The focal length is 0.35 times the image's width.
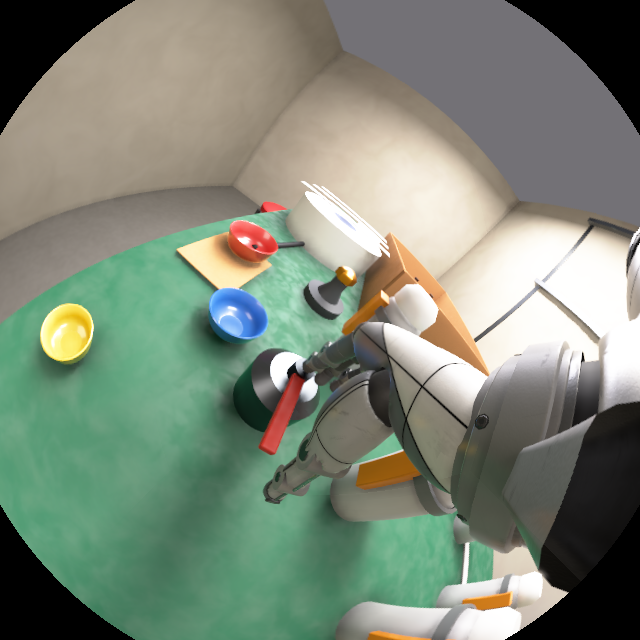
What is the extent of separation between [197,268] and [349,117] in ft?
9.527

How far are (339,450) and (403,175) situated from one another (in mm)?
2892

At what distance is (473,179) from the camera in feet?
6.165

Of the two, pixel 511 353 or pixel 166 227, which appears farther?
pixel 166 227

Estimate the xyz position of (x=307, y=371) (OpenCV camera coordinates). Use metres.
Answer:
(-0.012, 0.051, 0.215)

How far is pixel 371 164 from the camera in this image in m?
2.169

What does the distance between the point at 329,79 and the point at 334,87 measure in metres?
0.161

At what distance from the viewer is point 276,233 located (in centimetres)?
61.1

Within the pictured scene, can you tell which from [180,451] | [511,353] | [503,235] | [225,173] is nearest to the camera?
[180,451]

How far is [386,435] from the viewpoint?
8.0 cm

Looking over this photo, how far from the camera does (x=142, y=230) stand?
118.3 cm

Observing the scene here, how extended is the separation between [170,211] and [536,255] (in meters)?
3.234

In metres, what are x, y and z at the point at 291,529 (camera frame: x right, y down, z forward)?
(-0.032, 0.237, 0.171)

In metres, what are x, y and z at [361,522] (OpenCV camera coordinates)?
(0.059, 0.287, 0.220)

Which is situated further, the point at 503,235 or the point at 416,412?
the point at 503,235

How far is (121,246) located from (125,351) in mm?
1448

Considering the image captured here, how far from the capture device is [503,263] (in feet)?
5.246

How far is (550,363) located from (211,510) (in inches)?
10.34

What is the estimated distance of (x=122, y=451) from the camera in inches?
4.84

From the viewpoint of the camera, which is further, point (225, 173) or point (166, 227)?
point (225, 173)

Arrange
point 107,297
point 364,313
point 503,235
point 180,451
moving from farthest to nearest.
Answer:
point 503,235
point 364,313
point 107,297
point 180,451

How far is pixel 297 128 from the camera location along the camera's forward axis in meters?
2.096

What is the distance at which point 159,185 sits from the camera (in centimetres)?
150.8
